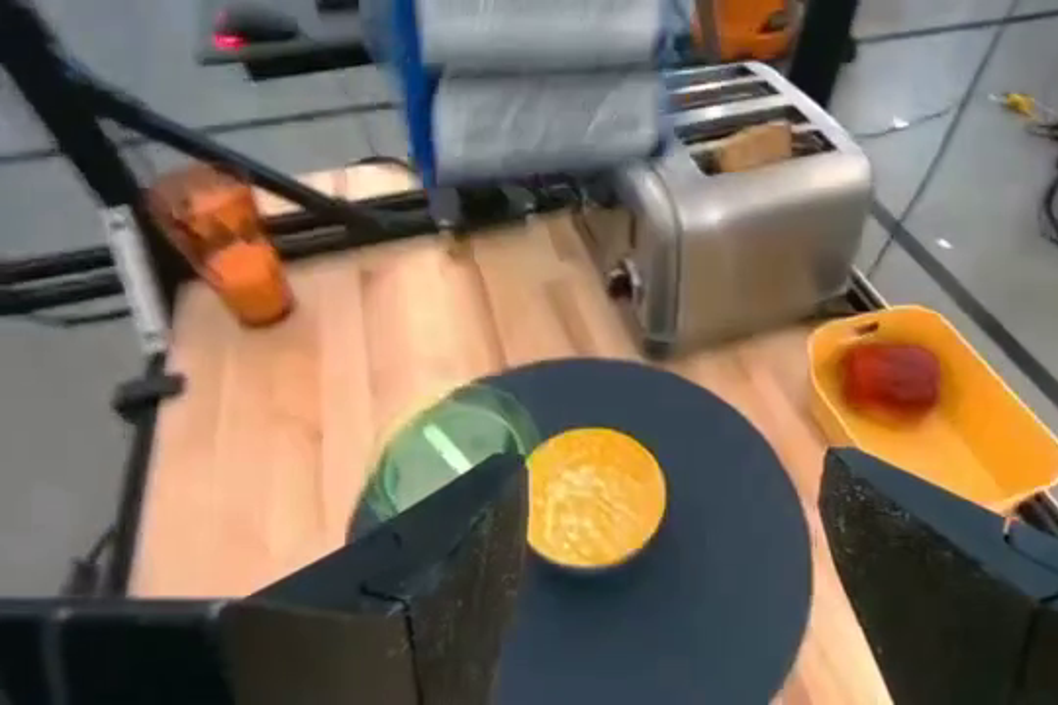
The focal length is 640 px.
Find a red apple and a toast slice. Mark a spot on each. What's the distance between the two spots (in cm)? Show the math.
Red apple: pixel (890, 376), depth ≈ 57.5 cm
Toast slice: pixel (755, 143), depth ≈ 58.5 cm
Gap across the image ≈ 24.6 cm
Depth gap = 58.5 − 57.5 = 1.0 cm
Total distance = √(gap across the image² + depth gap²) = √(24.6² + 1.0²) = 24.6 cm
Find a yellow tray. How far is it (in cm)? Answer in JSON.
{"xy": [978, 441], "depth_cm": 56.9}
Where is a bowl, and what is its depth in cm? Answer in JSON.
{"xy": [594, 496], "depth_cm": 50.5}
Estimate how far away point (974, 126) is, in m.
2.655
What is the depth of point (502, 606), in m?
0.088
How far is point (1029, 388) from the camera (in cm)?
172.0
